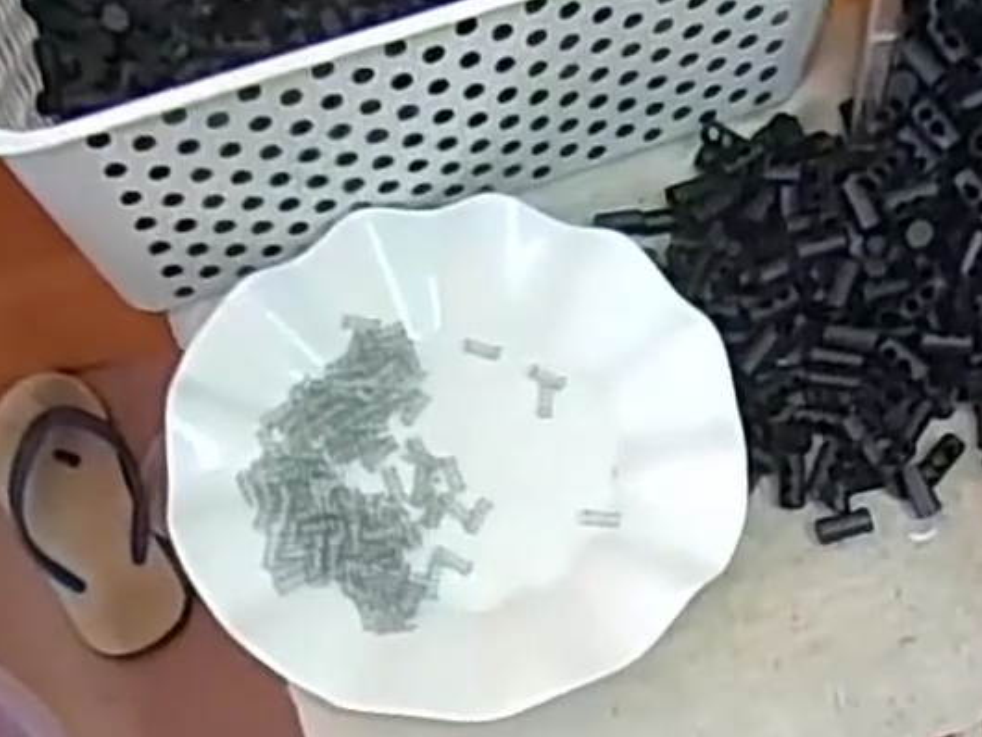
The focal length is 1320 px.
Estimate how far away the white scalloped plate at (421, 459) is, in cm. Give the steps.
Edge pixels: (167, 459), (745, 459)
Physical size: about 19.6 cm
Size in pixels = 745 - 167 = 578 px
Depth = focal length * physical size / size in pixels = 1320 * 19.6 / 578 = 44.8 cm
